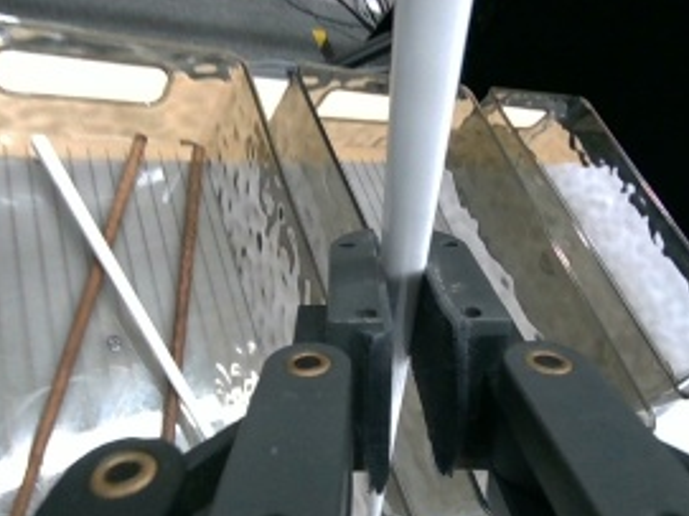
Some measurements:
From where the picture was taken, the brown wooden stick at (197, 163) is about 341 mm away.
